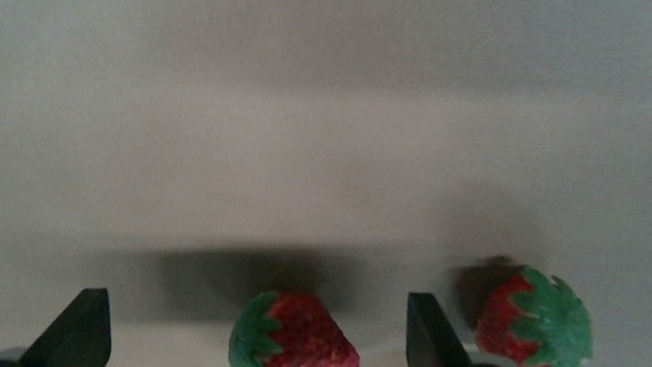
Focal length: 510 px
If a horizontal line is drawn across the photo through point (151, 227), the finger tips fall below it.
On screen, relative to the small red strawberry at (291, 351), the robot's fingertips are higher.
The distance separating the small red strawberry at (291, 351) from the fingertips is 2 centimetres.
